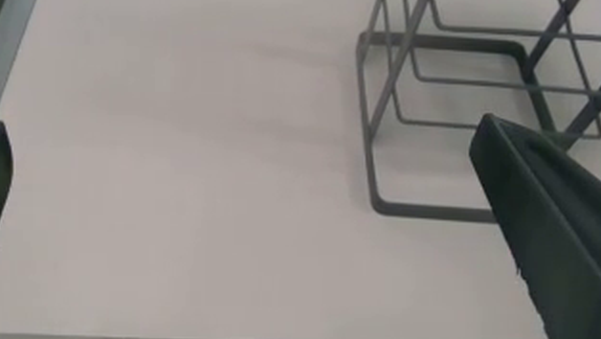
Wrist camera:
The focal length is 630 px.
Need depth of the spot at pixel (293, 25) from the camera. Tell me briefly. The distance between the lens and the spot at pixel (293, 25) is 0.460 m.
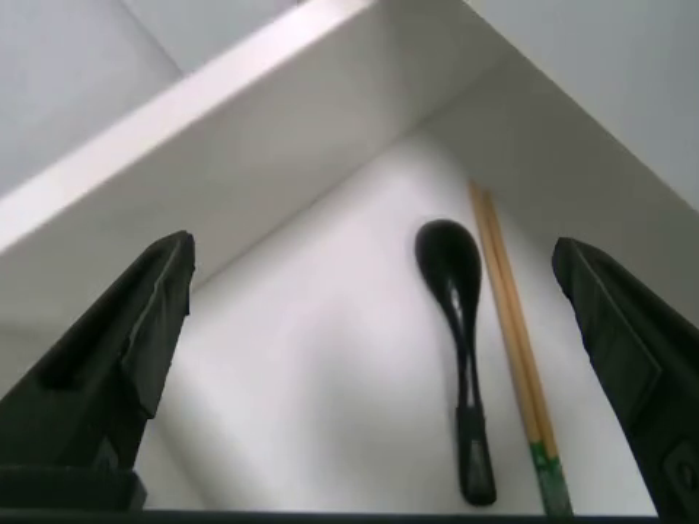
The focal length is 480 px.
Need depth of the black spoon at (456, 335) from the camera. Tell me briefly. The distance between the lens and the black spoon at (456, 335) is 0.290 m.
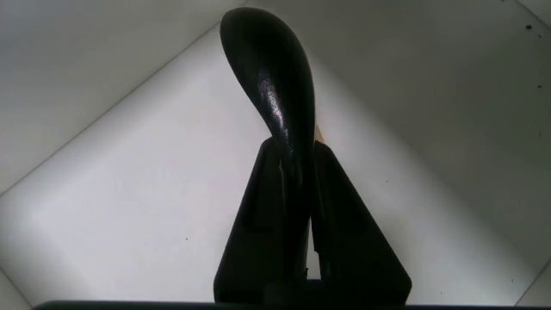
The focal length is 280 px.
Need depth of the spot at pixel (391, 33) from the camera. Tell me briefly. The distance between the lens and the spot at pixel (391, 33) is 0.230 m.
